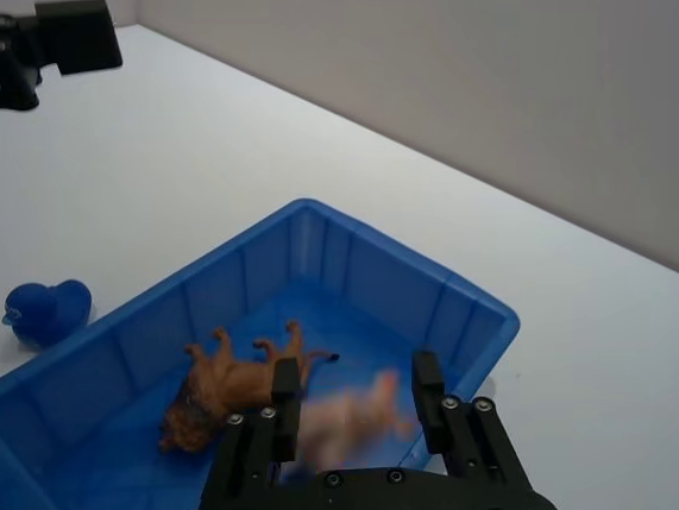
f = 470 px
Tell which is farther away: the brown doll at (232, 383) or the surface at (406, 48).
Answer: the surface at (406, 48)
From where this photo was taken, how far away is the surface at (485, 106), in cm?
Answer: 48.8 cm
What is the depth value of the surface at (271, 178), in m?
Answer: 0.498 m
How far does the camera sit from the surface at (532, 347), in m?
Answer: 0.356 m
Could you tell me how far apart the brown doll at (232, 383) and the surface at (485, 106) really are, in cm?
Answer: 38.2 cm
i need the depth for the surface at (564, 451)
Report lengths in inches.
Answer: 11.6 in
